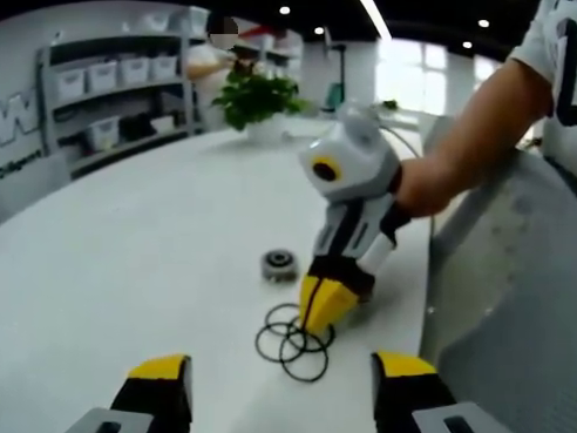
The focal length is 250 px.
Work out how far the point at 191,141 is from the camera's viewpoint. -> 121.0 cm
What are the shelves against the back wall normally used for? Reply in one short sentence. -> Shelves are normally used for storing and organizing things.
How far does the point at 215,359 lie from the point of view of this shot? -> 17.7 cm
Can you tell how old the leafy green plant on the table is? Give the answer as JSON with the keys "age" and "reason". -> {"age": null, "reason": "The plant's age can't be told from the photo."}
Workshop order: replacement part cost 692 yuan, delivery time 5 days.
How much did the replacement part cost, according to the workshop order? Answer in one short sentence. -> The replacement part cost 692 yuan.
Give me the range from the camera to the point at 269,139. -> 94.5 cm
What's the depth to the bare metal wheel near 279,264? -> 26.6 cm
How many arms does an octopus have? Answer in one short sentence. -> An octopus has eight arms.
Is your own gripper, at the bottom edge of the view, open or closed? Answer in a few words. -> It is open.
